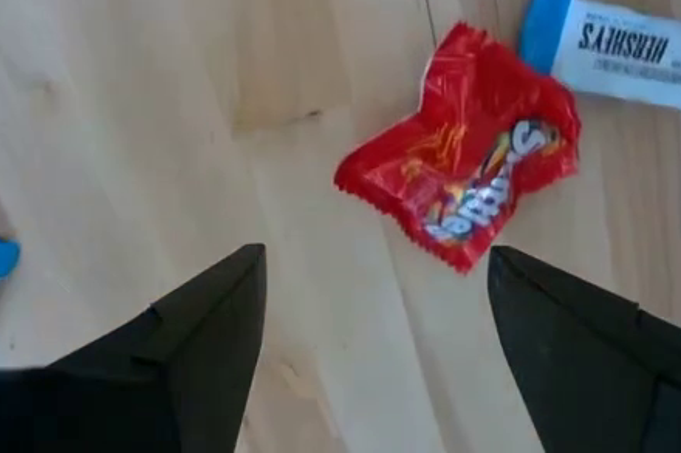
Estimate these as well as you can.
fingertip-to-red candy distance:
69 millimetres
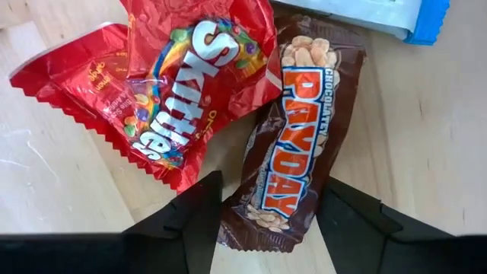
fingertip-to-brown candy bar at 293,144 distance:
33 millimetres
